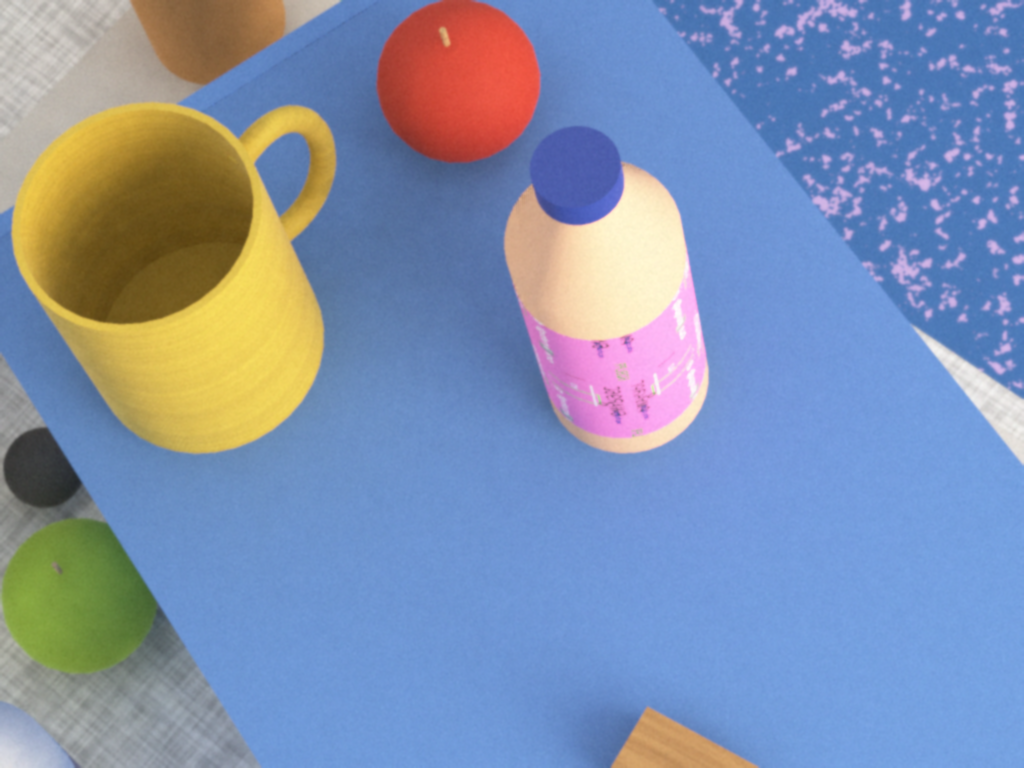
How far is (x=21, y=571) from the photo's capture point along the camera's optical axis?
4.517ft

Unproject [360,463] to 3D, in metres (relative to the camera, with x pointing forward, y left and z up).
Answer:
(1.122, 0.058, -0.030)

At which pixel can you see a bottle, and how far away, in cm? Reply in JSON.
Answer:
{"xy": [607, 294], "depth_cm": 99.1}

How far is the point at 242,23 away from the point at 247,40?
0.016 m

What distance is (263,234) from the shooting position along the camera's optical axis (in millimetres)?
1044

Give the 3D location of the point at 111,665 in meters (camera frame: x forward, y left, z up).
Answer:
(1.394, 0.190, -0.133)

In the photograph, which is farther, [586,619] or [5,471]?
[5,471]

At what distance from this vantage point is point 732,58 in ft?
8.087

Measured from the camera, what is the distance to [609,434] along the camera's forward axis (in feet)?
3.586

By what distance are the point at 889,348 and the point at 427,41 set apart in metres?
0.211

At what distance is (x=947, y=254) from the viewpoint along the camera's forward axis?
93.23 inches

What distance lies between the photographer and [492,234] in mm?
1152

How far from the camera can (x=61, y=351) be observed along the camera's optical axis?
1.158m

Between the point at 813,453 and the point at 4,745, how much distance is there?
347mm

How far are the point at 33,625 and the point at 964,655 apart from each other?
1.624ft

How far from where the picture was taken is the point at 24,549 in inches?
54.53

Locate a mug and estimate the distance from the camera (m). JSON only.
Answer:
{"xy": [160, 248], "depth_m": 1.158}

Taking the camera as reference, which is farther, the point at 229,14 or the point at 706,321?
the point at 229,14

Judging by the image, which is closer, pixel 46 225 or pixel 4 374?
pixel 46 225
